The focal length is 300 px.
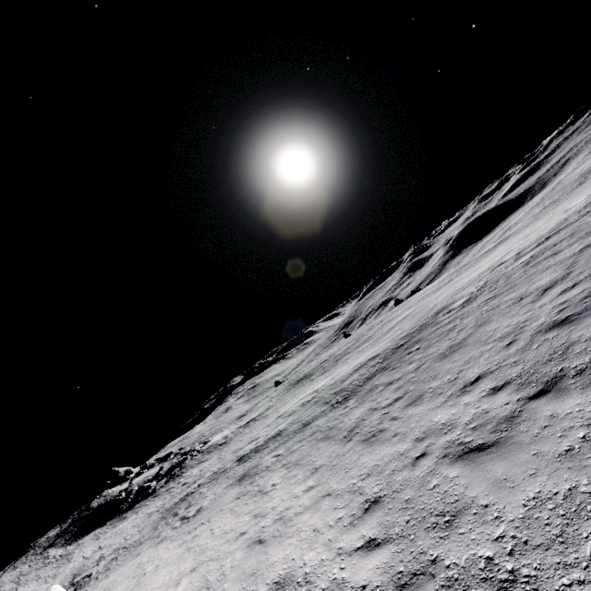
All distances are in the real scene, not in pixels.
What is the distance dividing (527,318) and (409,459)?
545 centimetres

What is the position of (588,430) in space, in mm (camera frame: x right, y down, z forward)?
(4031, 1860, 4062)

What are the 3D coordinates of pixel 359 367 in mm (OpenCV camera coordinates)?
(4544, 5067, 20922)

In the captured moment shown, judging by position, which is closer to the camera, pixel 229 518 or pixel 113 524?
pixel 229 518

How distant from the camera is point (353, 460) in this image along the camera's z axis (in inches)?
334

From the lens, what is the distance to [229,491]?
13.9 m

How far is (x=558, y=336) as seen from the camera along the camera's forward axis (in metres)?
6.54

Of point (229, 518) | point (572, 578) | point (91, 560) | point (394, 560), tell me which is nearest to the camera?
point (572, 578)

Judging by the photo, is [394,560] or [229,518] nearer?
[394,560]

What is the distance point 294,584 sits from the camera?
17.2 feet

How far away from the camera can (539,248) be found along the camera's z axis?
13922mm

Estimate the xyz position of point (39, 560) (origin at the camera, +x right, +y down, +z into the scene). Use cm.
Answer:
(-2561, 2644, 2953)

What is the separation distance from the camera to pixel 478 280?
1780 cm

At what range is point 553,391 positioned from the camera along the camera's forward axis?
523 centimetres

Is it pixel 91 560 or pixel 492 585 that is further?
pixel 91 560

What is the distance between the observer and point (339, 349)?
136 feet

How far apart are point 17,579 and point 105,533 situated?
27.1ft

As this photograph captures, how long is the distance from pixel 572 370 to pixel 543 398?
760 millimetres

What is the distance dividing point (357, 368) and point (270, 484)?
36.2ft

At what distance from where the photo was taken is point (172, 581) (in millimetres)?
8297

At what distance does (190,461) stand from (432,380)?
120 ft

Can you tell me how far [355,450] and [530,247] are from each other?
14440mm

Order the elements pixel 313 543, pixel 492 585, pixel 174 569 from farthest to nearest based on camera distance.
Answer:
pixel 174 569, pixel 313 543, pixel 492 585
